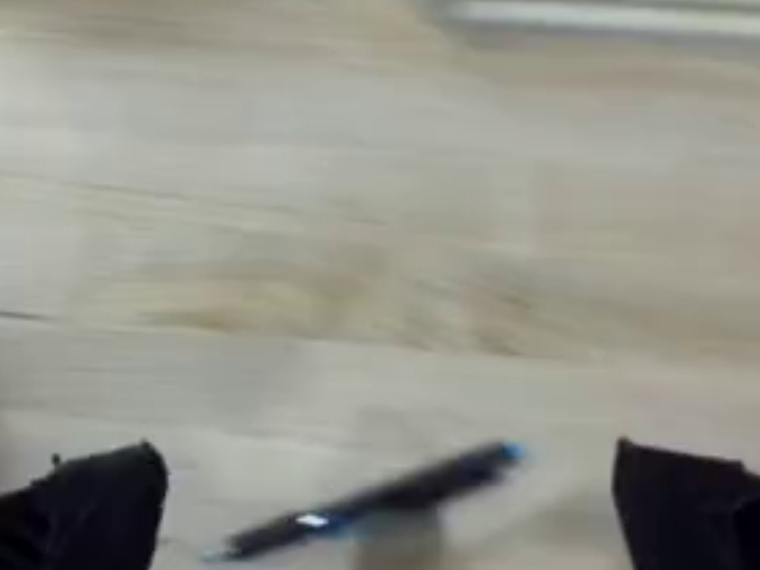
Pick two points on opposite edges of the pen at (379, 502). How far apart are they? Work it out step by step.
Physical size ≈ 14.1 cm
Edges: (214, 561), (521, 453)
Size in the image = √((521 − 214)² + (561 − 453)²) = 325 px
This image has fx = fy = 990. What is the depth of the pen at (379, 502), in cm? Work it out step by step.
Distance = focal length × physical size ÷ size in the image = 990 × 14.1 ÷ 325 = 43.0 cm
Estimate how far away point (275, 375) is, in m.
0.443
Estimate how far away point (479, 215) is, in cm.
44.6
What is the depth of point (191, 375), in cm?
44.7
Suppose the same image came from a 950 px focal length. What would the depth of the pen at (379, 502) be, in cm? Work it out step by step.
Distance = focal length × physical size ÷ size in the image = 950 × 14.1 ÷ 325 = 41.2 cm
